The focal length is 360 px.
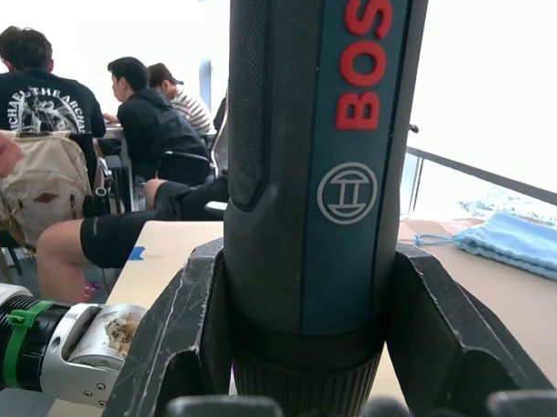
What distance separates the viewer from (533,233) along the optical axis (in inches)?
24.62

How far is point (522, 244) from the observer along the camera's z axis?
578 mm

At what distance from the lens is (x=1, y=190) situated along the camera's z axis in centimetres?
113.7

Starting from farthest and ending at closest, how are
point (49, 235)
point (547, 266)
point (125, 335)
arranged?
point (49, 235) > point (547, 266) > point (125, 335)

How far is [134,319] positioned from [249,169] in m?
0.205

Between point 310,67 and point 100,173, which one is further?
point 100,173

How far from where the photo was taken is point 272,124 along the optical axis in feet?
0.198

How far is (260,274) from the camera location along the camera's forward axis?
0.069 m

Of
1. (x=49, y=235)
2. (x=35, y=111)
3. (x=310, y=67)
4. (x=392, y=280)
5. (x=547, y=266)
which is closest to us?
(x=310, y=67)

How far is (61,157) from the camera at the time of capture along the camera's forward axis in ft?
3.876

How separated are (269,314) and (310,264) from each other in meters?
0.015

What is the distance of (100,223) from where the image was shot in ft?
3.764

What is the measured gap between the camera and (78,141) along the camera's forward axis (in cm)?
126.1

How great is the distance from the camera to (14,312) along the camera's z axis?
21.4 cm

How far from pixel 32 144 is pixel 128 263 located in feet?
3.073

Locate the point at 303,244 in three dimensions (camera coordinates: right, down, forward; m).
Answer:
(0.005, 0.006, 0.064)

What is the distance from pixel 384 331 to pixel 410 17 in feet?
0.207

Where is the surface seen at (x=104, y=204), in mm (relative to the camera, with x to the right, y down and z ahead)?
(-615, -13, 1267)

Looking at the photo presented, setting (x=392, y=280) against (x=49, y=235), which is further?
(x=49, y=235)

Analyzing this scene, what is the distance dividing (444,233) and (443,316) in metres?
0.676

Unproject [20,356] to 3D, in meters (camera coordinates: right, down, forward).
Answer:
(-0.149, 0.086, 0.207)

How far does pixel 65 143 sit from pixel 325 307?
53.64 inches

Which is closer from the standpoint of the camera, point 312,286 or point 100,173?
point 312,286
